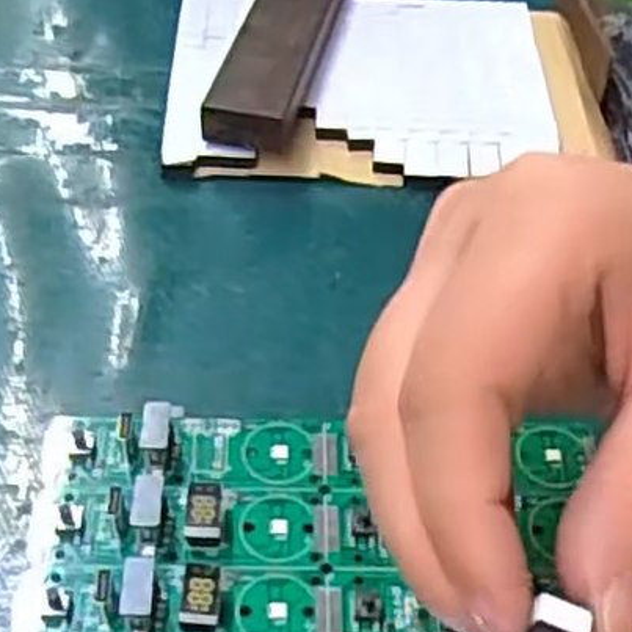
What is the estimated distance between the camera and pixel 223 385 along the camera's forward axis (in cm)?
32.7

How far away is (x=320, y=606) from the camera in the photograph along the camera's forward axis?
0.809ft

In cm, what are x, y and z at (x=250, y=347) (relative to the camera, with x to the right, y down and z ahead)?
(-2.0, 1.0, 33.8)

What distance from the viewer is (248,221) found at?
37.4cm

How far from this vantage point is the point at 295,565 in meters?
0.254

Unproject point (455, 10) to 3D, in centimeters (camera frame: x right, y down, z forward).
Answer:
(5.8, -12.7, 45.6)

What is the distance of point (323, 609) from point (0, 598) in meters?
0.087

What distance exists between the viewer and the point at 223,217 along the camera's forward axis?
37.4cm

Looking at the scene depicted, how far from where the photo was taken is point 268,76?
39.0cm

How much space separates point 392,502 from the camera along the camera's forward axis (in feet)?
0.595

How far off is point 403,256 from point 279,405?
0.077m

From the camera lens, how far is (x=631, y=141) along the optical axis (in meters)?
1.156

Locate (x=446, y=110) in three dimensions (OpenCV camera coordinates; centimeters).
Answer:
(4.8, -7.6, 40.6)

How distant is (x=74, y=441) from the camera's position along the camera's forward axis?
27.1cm

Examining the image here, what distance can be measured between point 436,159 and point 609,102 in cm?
84.1

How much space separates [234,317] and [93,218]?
0.064 m
